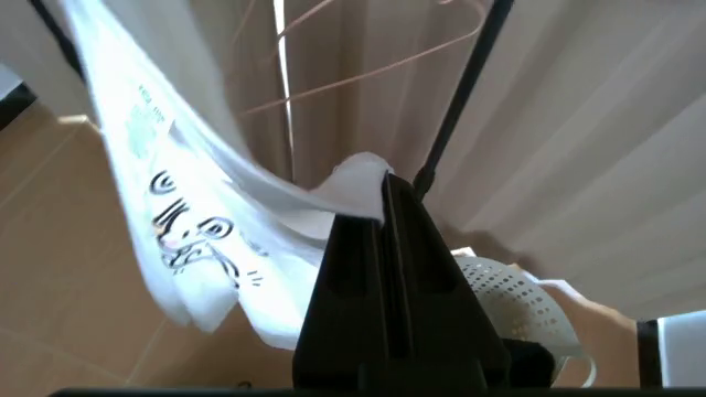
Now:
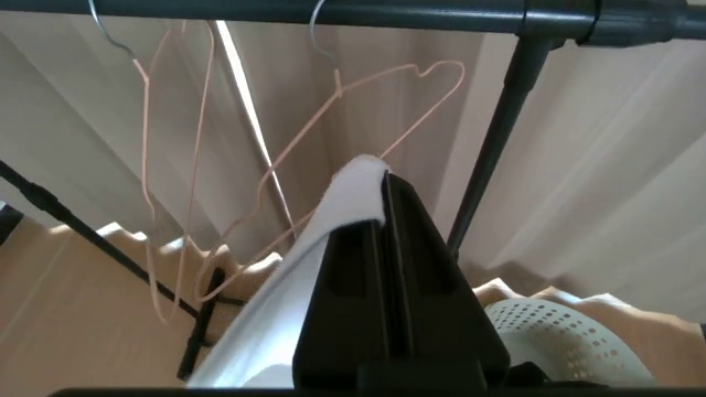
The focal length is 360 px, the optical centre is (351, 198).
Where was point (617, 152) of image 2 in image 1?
[593, 129]
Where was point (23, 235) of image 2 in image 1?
[31, 120]
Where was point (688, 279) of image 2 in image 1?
[634, 273]
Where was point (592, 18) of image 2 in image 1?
out of view
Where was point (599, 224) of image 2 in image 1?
[567, 201]
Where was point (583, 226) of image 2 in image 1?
[552, 201]
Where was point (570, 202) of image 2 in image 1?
[546, 174]
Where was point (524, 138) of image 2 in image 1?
[516, 101]
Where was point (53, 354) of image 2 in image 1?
[46, 232]
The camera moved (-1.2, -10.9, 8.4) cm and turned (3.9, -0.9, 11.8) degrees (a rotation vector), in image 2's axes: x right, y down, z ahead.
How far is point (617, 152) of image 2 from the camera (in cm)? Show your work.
In image 1: (593, 129)
Lens distortion: small
With the camera's turn undone = (593, 129) rotated by (-3.9, 0.9, -11.8) degrees = (581, 105)
Shift in y = 105 − 152 = -47 px
Pixels from centre = 105 − 198 = -93 px
Depth = (focal length × move down − pixels from centre × move ahead) / shift = (360 × (-10.9) − (-93) × 8.4) / (-47) = (-3924 − (-781.2)) / (-47) = -3142.8 / (-47) = 66.9 cm
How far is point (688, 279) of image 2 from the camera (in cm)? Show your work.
In image 1: (634, 273)
Lens distortion: small
With the camera's turn undone = (634, 273) rotated by (-3.9, 0.9, -11.8) degrees = (659, 238)
Shift in y = 238 − 279 = -41 px
Pixels from centre = 238 − 198 = 40 px
Depth = (focal length × move down − pixels from centre × move ahead) / shift = (360 × (-10.9) − 40 × 8.4) / (-41) = (-3924 − 336) / (-41) = -4260 / (-41) = 103.9 cm
